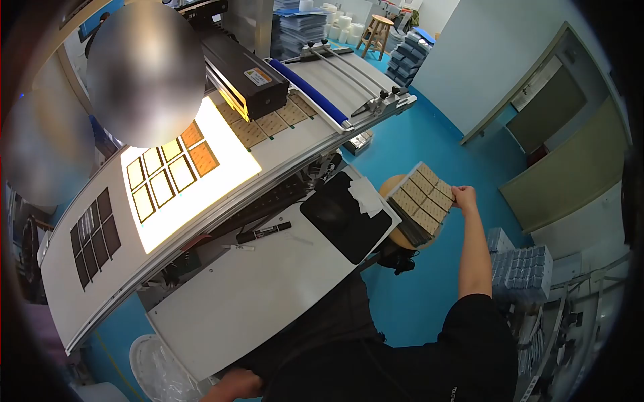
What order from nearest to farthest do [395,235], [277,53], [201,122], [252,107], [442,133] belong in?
[252,107] < [201,122] < [395,235] < [277,53] < [442,133]

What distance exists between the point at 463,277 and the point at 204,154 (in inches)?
26.08

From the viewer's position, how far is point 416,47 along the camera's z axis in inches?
68.57

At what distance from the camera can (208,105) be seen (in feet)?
1.404

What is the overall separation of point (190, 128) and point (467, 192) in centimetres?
81.5

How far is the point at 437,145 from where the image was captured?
204.5cm

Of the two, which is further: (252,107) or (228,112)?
(228,112)

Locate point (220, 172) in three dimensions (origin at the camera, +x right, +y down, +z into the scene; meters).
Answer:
(-0.210, -0.052, 0.366)

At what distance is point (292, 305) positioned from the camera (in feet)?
1.573

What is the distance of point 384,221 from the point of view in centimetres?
58.0

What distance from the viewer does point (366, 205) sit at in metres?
0.577

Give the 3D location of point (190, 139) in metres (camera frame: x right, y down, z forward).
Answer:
(-0.308, -0.134, 0.377)

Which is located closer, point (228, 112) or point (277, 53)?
point (228, 112)

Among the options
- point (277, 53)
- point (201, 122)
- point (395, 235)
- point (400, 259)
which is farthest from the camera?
point (277, 53)

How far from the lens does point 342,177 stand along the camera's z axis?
0.604 metres

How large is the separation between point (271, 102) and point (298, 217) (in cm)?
29.5

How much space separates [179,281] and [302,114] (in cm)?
54.7

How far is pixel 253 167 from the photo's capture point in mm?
384

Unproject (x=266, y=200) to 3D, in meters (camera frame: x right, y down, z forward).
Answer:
(-0.152, 0.005, 0.512)

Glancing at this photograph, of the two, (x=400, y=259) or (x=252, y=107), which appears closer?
(x=252, y=107)

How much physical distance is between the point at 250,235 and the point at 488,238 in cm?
205.8

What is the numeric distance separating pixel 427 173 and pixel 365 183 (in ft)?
0.872

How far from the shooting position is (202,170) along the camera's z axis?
359 millimetres
